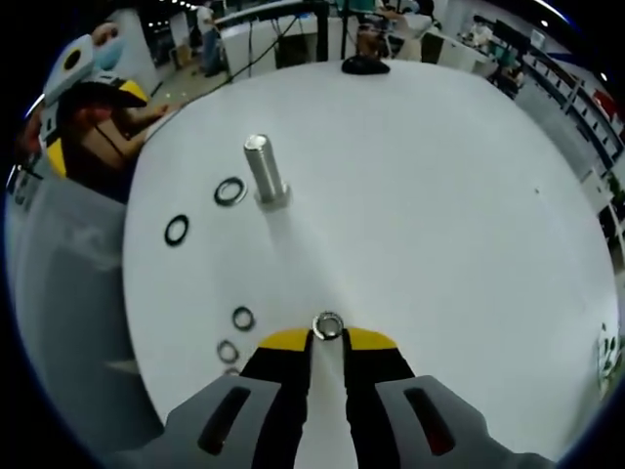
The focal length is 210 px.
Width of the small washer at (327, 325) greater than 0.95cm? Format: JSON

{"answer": true}

